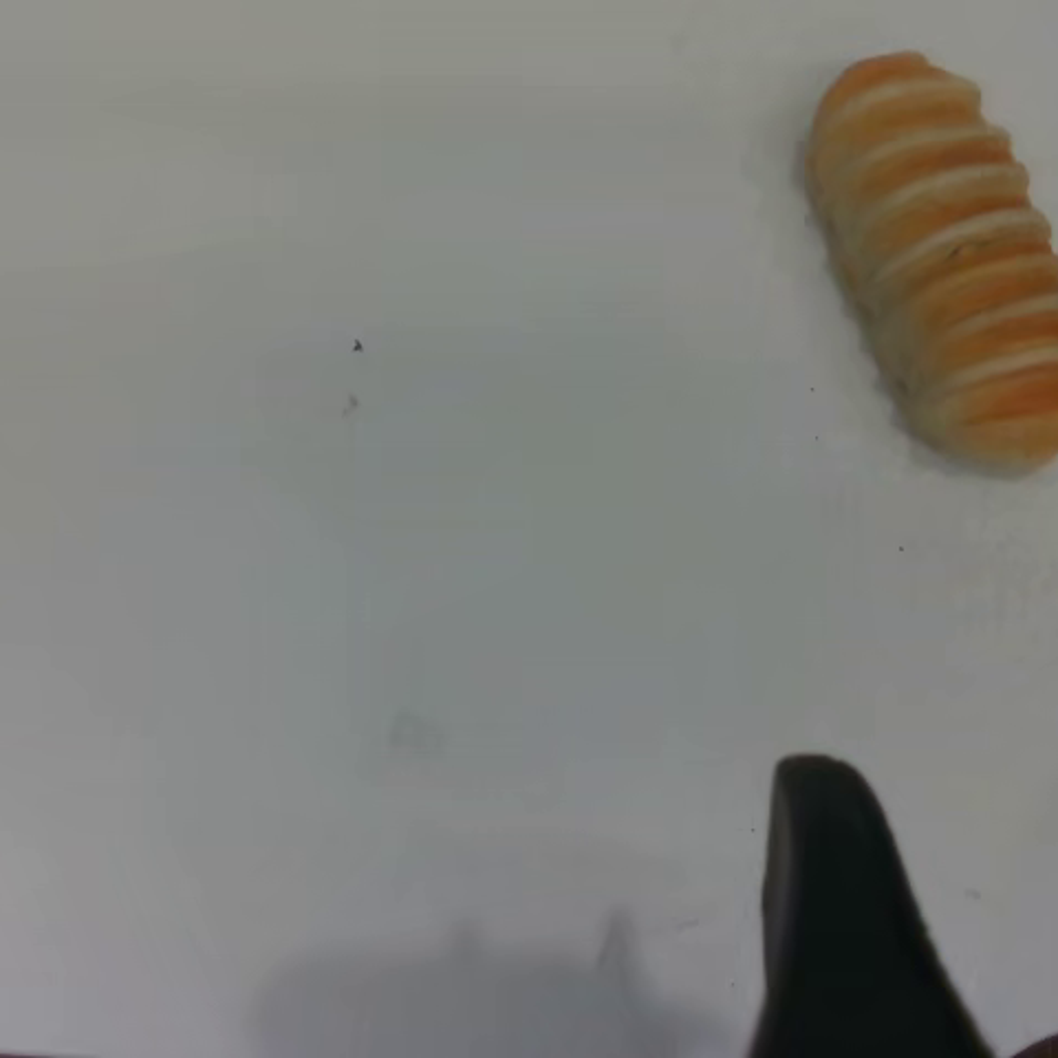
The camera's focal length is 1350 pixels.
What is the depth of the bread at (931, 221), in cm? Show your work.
Physical size: about 14.6 cm
Edge pixels: (859, 62), (1040, 461)
Size in pixels = sqrt((1040 - 859)^2 + (461 - 62)^2) = 438 px
Depth = focal length * physical size / size in pixels = 1350 * 14.6 / 438 = 45.0 cm
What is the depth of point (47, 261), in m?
0.47
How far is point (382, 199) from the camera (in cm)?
47.5
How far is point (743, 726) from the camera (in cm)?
42.1
